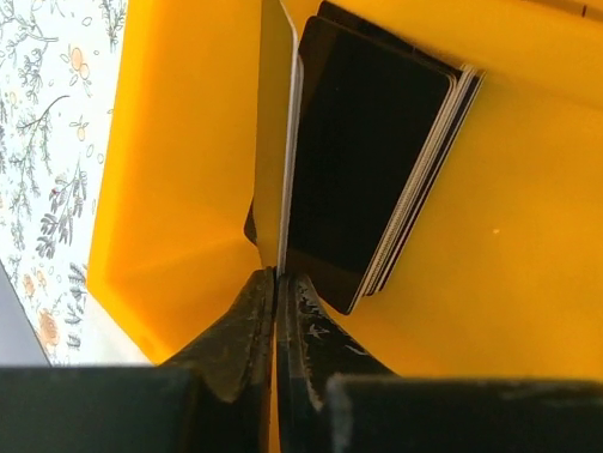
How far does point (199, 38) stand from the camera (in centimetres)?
14.5

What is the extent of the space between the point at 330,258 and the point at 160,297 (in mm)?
59

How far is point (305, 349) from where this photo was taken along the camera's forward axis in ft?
0.286

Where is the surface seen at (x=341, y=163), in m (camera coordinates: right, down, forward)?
(0.013, -0.020, 0.163)

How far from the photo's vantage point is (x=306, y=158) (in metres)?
0.169

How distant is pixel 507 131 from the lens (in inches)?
5.83

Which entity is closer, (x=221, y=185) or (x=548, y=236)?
(x=548, y=236)

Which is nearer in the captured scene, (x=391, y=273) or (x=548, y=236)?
(x=548, y=236)

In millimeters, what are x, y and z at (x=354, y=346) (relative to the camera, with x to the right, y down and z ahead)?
(9, 21, 89)

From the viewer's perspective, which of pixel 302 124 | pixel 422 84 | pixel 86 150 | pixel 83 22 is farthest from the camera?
pixel 86 150

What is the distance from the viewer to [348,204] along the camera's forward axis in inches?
6.50

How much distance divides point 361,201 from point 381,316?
4.8 centimetres

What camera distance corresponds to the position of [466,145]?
15.6 centimetres

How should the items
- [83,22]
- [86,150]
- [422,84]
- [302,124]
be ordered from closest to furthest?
[422,84] < [302,124] < [83,22] < [86,150]

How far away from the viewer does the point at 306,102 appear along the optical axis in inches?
6.53

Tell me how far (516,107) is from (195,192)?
0.104 meters

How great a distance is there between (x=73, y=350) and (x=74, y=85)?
0.192 meters

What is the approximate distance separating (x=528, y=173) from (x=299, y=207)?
0.232 ft

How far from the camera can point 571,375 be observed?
5.95 inches

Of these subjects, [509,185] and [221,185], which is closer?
[509,185]

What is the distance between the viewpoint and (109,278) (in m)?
0.167

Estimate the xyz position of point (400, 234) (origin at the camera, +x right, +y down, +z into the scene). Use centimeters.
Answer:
(3.2, 0.2, 16.9)

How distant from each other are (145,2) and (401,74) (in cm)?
7.4
